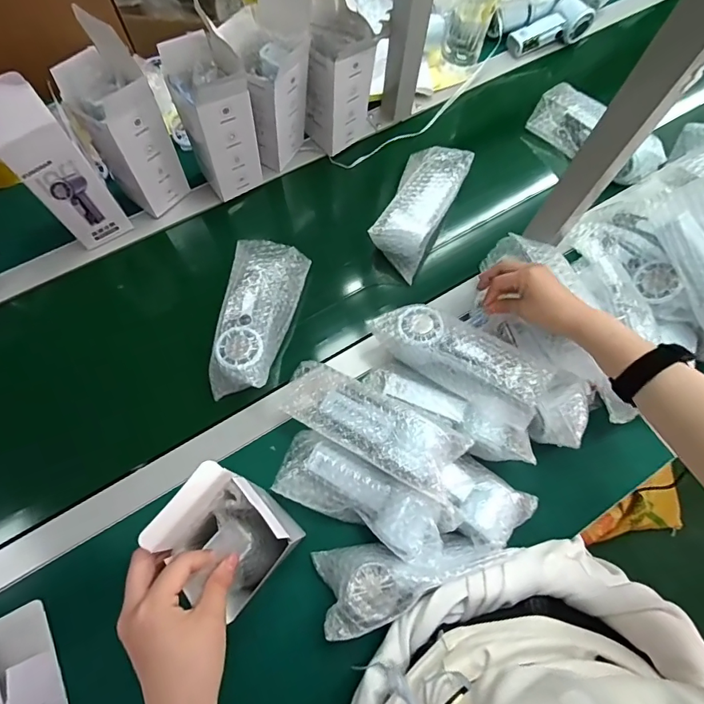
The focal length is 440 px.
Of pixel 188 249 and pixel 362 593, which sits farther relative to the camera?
pixel 188 249

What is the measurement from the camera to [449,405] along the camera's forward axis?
1.757 ft

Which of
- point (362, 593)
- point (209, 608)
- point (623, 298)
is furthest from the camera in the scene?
point (623, 298)

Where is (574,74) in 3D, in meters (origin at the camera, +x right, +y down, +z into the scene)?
(0.515, -0.644, 1.018)

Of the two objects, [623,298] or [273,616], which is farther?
[623,298]

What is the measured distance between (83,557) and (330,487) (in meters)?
0.308

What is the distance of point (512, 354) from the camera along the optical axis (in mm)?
491

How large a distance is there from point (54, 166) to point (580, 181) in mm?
597

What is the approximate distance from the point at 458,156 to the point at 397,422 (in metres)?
0.426

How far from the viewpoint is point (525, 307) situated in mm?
485

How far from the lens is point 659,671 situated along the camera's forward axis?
0.364m

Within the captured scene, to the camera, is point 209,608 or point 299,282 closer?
point 209,608

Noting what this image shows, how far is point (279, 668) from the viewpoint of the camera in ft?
1.537

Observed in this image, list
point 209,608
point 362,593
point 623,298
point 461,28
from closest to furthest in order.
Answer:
point 209,608 → point 362,593 → point 623,298 → point 461,28

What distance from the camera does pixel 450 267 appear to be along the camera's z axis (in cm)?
65.3

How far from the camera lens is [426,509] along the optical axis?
460 millimetres

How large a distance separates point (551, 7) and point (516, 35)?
0.293 feet

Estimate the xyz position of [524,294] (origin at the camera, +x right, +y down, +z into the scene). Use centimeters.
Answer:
(18.9, -6.3, 48.7)

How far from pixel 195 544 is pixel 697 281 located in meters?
0.596

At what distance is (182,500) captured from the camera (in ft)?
0.980

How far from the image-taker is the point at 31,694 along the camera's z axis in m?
0.418

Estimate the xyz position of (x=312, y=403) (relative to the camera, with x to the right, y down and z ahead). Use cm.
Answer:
(-4.6, 5.9, 51.1)

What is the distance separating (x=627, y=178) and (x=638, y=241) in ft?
0.589
